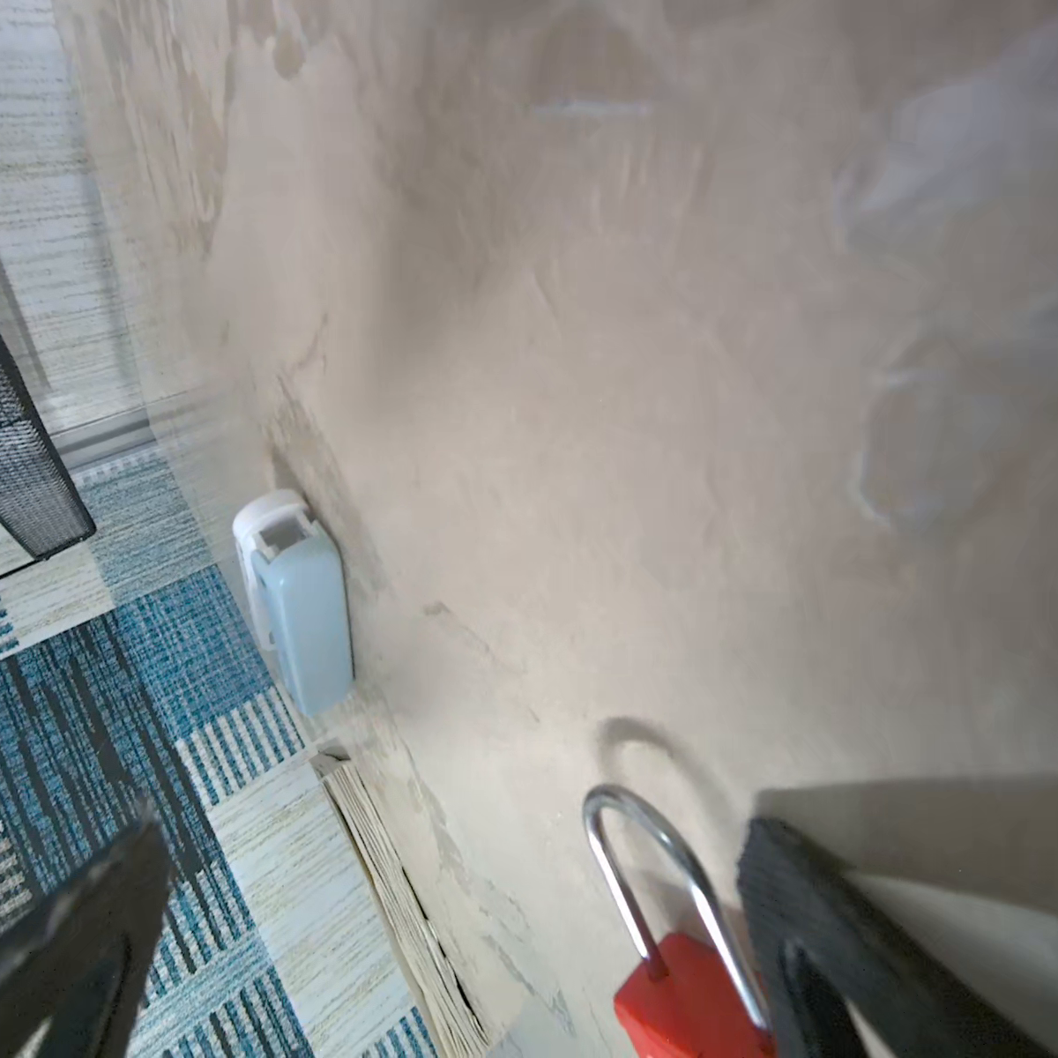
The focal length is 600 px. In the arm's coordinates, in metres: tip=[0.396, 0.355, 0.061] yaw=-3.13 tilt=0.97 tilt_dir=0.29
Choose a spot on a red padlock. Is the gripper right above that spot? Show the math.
Red padlock: at (690, 1001)
Going straight down, the gripper lands at: (631, 715)
Offset right in the picture ≈ 0.034 m
Offset up in the picture ≈ -0.038 m
Picture right, in the arm's axes = (cos(yaw), sin(yaw)) = (cos(-3.13), sin(-3.13)) = (-1.000, -0.012)
Picture up, in the arm's axes = (-sin(yaw), cos(yaw)) = (0.012, -1.000)
Move = offset right × picture right + offset up × picture up = 0.034 × (-1.000, -0.012) + (-0.038) × (0.012, -1.000) = (-0.034, 0.038) m
Target = tip + move = (0.396, 0.355) + (-0.034, 0.038) = (0.362, 0.393) m
Distance to move = √((-0.034)² + 0.038²) = 0.051 m
Lined up (within 0.02 m)? 0.051 ≥ 0.02, so no
